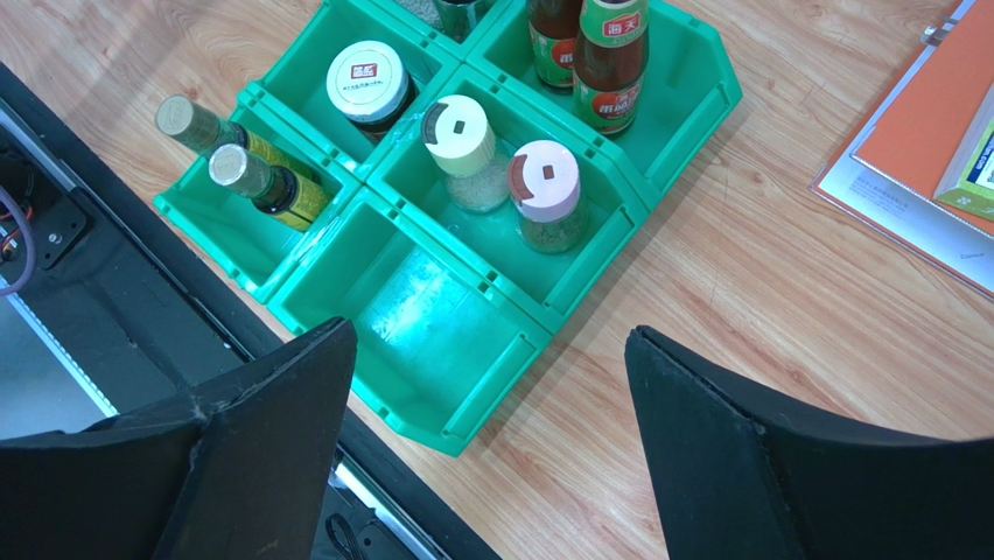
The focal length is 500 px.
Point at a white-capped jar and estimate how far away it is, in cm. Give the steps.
Position in the image: (456, 133)
Edge pixels: (439, 167), (496, 139)
Size in the image = sqrt((496 - 439)**2 + (167 - 139)**2) = 64 px
Real size ~ 4.4 cm
Depth = focal length * real size / size in the image = 500 * 4.4 / 64 = 34.4 cm
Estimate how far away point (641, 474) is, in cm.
38.8
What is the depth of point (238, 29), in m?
0.525
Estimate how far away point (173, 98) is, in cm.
33.1
